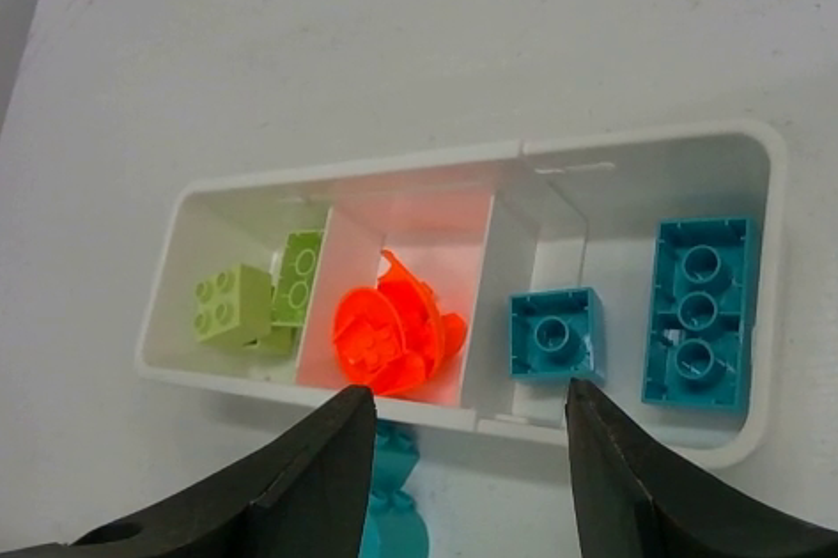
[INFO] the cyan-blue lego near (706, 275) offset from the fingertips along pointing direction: 7.9 centimetres
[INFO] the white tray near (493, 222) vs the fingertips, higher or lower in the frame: higher
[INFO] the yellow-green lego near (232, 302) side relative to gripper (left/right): left
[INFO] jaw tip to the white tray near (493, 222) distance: 12.3 centimetres
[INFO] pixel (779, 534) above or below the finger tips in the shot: below
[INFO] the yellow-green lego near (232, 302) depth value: 32.0 centimetres
